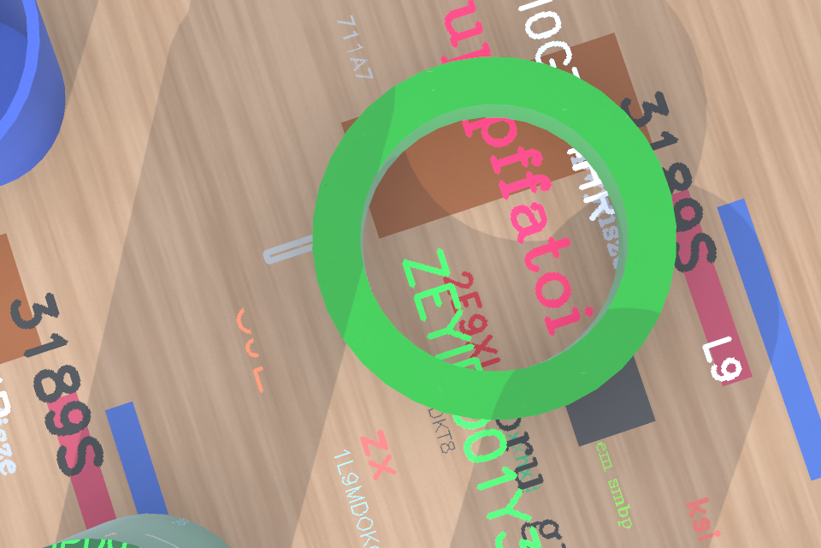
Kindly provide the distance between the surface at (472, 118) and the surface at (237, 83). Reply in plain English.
Around 7.1 cm.
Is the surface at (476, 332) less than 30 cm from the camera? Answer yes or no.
no
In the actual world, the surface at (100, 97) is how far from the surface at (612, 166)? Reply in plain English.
Roughly 15.4 cm in a straight line.
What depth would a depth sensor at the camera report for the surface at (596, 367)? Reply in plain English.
That's 49.6 cm.
